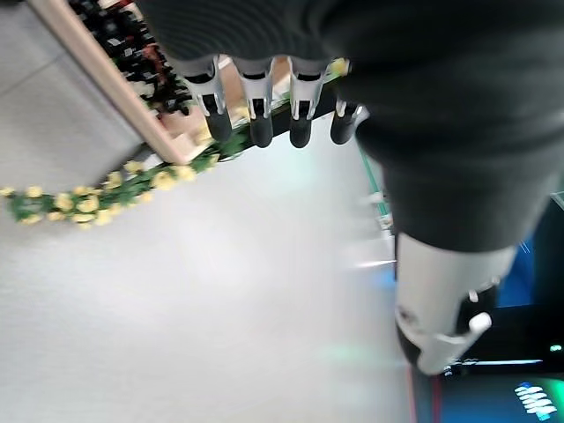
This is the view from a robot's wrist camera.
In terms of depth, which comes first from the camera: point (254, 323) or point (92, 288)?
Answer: point (92, 288)
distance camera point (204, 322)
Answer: approx. 74.2 cm
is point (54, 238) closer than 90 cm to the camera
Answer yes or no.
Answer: yes
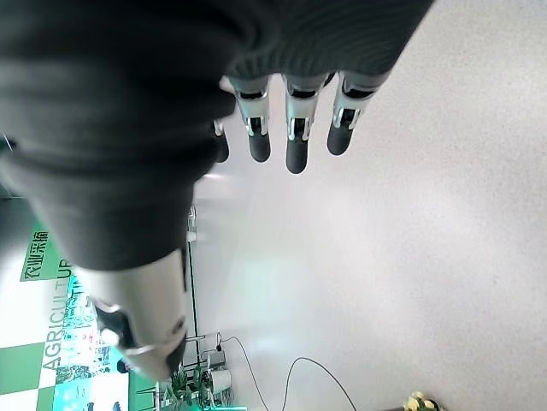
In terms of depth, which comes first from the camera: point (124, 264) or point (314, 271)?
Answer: point (124, 264)
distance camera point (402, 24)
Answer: approx. 6.9 cm
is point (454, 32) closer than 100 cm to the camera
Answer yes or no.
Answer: yes
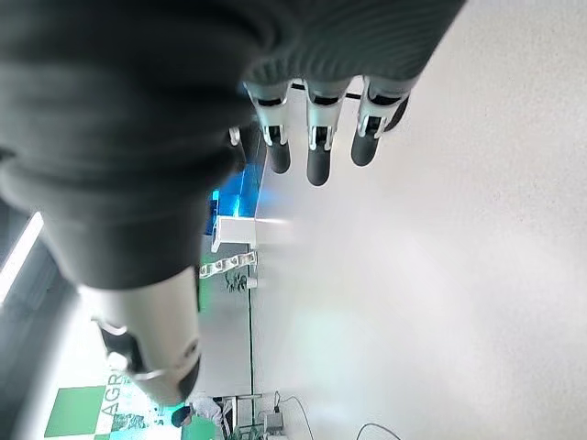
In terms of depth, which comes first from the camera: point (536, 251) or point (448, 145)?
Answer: point (536, 251)
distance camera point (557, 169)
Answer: approx. 55.6 cm
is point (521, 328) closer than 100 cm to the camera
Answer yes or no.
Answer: yes
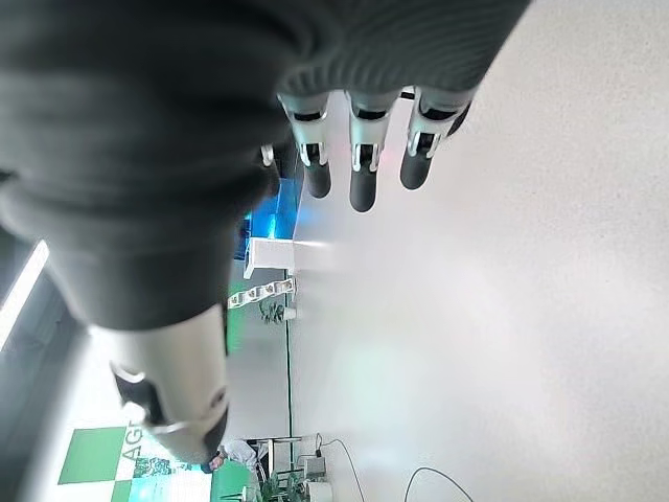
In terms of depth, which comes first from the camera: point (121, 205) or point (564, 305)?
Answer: point (121, 205)
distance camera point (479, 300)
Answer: approx. 93.2 cm
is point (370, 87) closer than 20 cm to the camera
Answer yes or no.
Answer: yes
